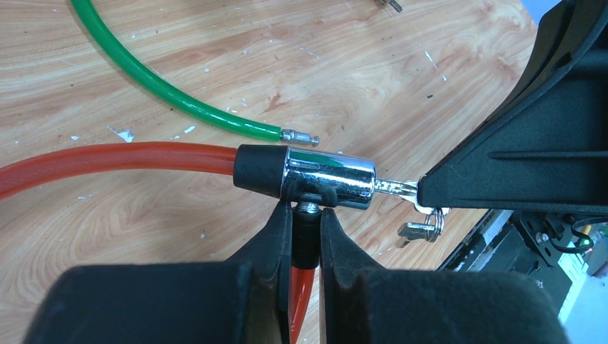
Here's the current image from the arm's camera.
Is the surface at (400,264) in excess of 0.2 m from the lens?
yep

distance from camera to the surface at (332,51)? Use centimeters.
The camera is 30.6 cm from the surface at (332,51).

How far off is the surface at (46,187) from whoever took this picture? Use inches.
The camera is 7.2 in from the surface at (46,187).

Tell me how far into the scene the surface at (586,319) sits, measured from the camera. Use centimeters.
34.0 cm, roughly.

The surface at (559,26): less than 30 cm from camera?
yep

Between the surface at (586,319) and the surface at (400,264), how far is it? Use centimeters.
approx 25.4 cm

